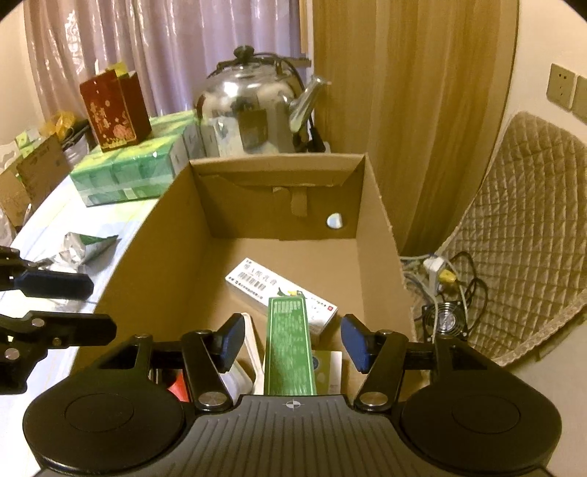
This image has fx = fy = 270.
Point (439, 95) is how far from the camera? 19.2 inches.
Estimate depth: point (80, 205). 19.4 inches.
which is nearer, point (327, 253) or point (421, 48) Point (327, 253).
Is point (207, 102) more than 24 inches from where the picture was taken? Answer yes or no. No.
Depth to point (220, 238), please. 15.2 inches.
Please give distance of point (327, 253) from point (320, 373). 6.7 inches.
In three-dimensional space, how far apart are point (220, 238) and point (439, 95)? 22.3 inches.
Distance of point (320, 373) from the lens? 8.8 inches.
